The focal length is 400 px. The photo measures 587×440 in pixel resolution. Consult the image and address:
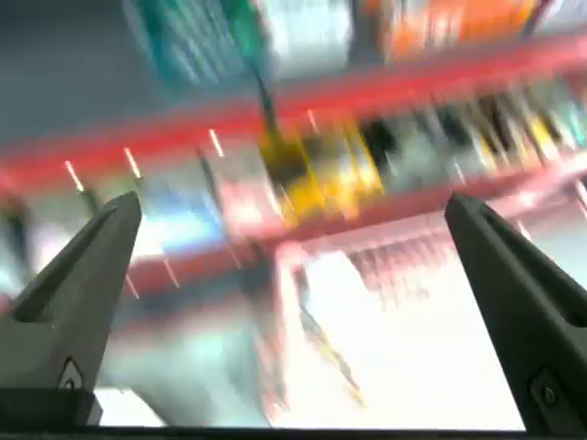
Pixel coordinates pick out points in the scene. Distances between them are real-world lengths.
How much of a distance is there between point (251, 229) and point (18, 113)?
1.473 feet

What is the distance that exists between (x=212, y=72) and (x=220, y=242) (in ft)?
1.335

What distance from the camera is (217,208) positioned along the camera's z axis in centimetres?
75.8

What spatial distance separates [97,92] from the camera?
1.320 ft

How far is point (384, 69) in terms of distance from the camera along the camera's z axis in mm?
453

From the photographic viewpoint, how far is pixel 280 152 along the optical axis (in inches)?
32.32

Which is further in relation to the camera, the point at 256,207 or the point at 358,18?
the point at 256,207

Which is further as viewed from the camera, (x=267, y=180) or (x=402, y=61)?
(x=267, y=180)

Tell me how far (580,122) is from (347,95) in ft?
2.779

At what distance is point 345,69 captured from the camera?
44.7cm

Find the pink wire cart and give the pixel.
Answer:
(421,319)

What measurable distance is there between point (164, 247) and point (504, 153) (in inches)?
30.62

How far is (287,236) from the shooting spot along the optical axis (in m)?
0.816

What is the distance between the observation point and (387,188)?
0.843m

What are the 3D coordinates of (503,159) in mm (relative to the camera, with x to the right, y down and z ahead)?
(466, -136, 944)

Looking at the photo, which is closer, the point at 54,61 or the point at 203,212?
the point at 54,61

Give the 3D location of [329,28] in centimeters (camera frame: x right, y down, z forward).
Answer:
(3.5, -19.7, 41.7)

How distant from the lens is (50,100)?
39.2cm
